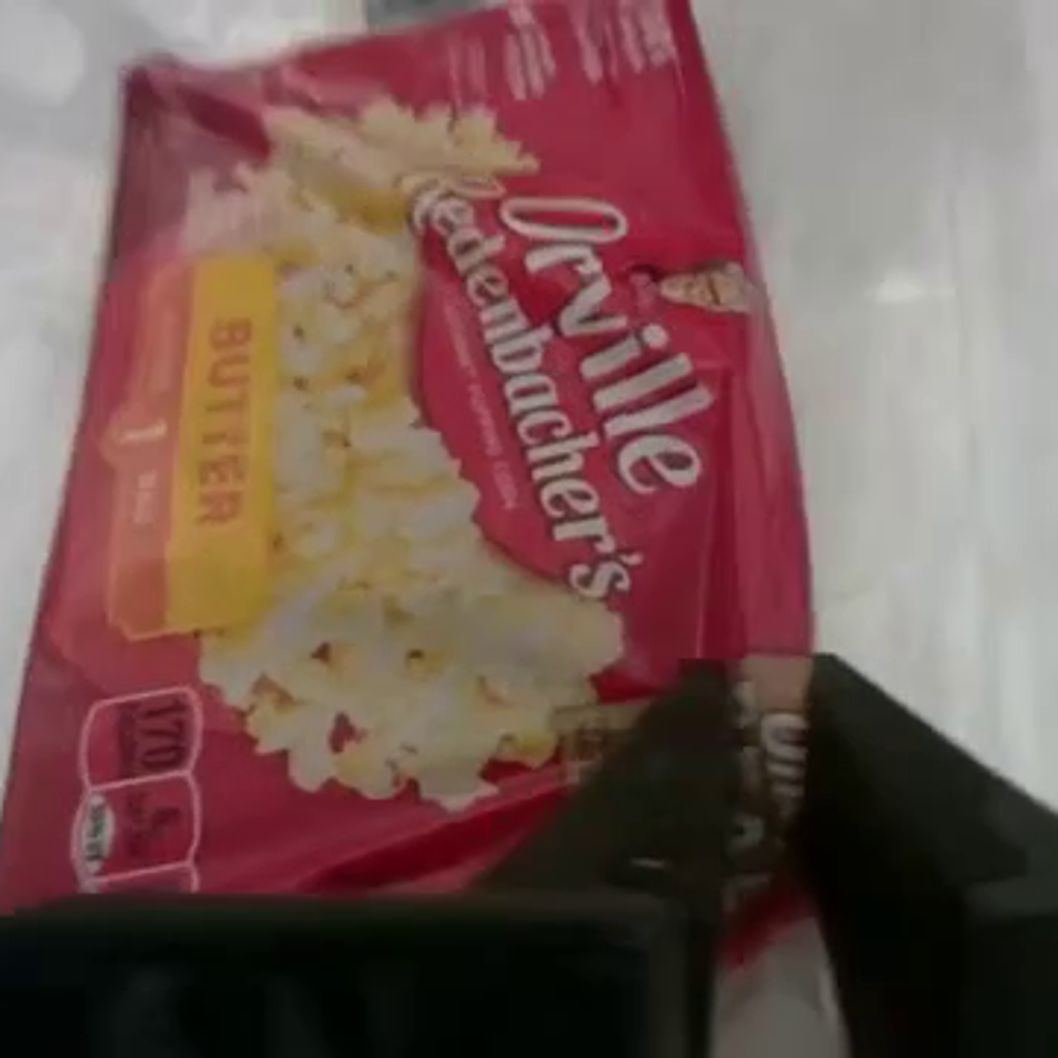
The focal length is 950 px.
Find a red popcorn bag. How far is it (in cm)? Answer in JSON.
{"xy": [430, 509], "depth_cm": 11.8}
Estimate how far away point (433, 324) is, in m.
0.128
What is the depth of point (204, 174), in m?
0.148
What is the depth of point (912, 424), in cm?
12.7
